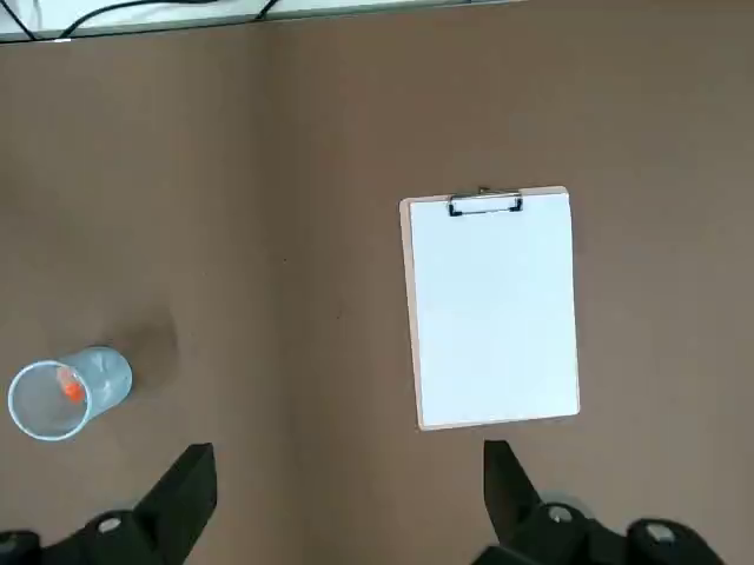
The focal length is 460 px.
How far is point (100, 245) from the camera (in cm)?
58.5
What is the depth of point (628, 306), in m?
0.609
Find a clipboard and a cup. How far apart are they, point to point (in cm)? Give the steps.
Clipboard: at (488, 253), depth ≈ 59.7 cm
Cup: at (55, 394), depth ≈ 54.2 cm
Gap across the image ≈ 55.8 cm
Depth gap = 59.7 − 54.2 = 5.5 cm
Total distance = √(gap across the image² + depth gap²) = √(55.8² + 5.5²) = 56.1 cm
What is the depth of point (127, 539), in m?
0.091
